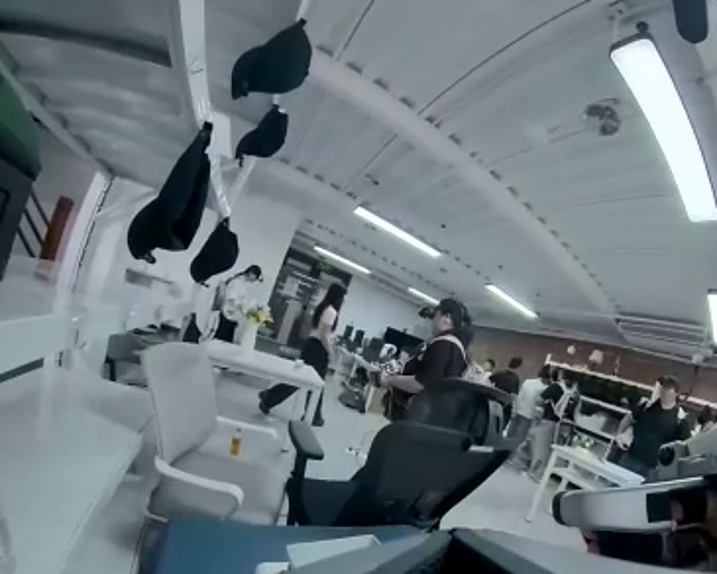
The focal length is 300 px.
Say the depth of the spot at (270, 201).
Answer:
4.75 m
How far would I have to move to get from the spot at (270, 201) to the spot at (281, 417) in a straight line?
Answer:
3.19 m
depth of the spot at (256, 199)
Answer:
4.68 m
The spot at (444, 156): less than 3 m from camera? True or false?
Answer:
true
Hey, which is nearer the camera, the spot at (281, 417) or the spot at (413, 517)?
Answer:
the spot at (413, 517)
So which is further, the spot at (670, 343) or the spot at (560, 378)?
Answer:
the spot at (560, 378)
